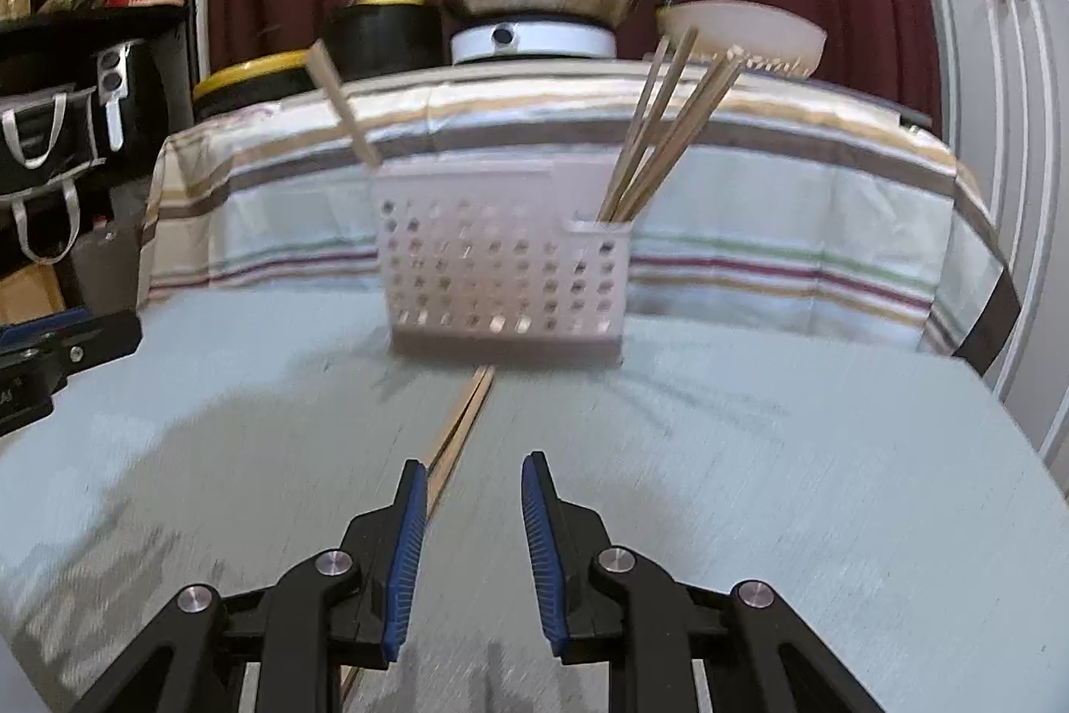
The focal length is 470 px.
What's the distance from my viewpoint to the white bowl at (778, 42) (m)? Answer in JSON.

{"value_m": 0.366}

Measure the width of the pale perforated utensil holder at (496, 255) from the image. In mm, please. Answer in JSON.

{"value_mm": 179}

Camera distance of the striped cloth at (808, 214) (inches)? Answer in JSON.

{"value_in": 15.0}

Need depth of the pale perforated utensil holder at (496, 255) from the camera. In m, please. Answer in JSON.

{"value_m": 0.311}

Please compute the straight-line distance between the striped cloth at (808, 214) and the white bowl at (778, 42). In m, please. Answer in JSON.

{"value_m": 0.222}

